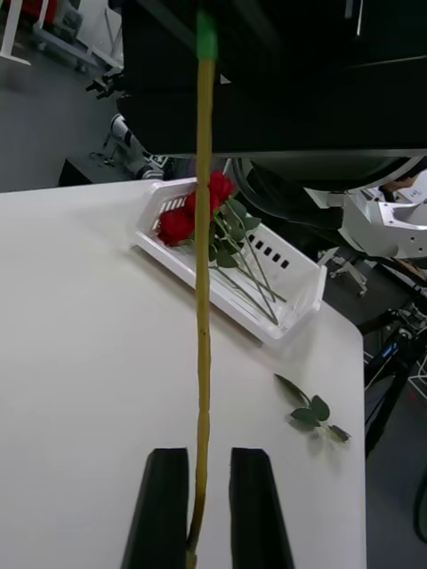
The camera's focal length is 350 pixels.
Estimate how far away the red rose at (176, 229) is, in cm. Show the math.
Real size ≈ 6.2 cm
Endpoints: (171, 210), (179, 241)
Size in the image = √((179 − 171)² + (241 − 210)²) = 32 px
Distance from the camera = focal length × real size ÷ size in the image = 350 × 6.2 ÷ 32 = 67.8 cm
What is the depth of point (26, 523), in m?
0.268
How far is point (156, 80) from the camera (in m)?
0.108
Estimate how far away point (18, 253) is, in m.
0.486
